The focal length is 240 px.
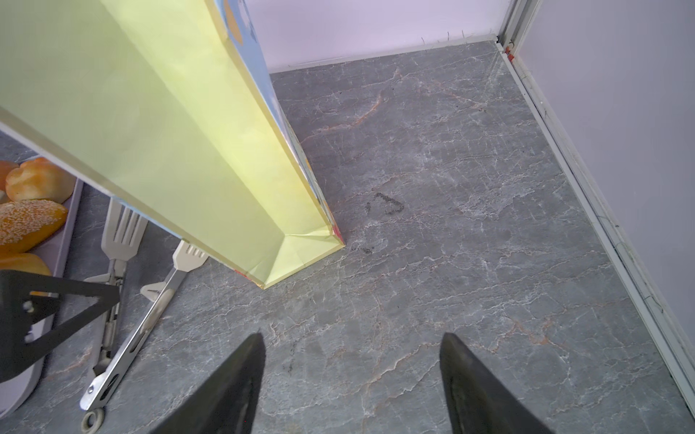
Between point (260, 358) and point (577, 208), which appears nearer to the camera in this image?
point (260, 358)

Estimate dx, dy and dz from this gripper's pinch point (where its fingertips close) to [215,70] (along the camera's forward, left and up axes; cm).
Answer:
(2.4, 6.5, 11.4)

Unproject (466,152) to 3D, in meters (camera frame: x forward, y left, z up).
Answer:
(0.342, -0.162, 0.074)

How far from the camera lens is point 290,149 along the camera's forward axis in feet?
0.54

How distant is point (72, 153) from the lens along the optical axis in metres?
0.11

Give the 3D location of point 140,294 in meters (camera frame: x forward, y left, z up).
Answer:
(0.308, 0.266, -0.101)

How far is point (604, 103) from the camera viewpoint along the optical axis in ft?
1.06

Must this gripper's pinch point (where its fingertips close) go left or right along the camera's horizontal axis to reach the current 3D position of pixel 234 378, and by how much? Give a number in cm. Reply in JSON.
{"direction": "left", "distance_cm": 3.2}

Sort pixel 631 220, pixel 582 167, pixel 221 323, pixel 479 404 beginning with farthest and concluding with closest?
1. pixel 582 167
2. pixel 631 220
3. pixel 221 323
4. pixel 479 404

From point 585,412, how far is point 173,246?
47.6cm

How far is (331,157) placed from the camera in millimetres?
364

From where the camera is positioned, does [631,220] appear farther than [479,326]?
Yes

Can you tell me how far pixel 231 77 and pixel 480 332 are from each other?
0.29 metres

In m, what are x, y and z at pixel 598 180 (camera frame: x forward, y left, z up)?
(0.341, -0.346, 0.037)

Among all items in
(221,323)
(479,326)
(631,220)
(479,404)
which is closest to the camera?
(479,404)

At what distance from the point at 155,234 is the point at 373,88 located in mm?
397

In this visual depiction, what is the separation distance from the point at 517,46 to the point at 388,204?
1.341ft

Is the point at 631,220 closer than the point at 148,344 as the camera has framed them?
No

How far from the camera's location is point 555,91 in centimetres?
39.6

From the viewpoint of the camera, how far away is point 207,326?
28.1cm

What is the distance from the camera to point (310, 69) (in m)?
0.46

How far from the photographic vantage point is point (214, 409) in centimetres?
6.0

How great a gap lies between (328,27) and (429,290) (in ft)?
1.48

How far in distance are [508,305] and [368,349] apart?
0.500ft

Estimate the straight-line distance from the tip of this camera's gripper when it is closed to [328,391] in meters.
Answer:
0.19

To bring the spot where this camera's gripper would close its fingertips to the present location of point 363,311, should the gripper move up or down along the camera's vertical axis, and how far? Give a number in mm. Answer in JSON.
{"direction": "down", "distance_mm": 56}

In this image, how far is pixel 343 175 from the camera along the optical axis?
34.8 centimetres
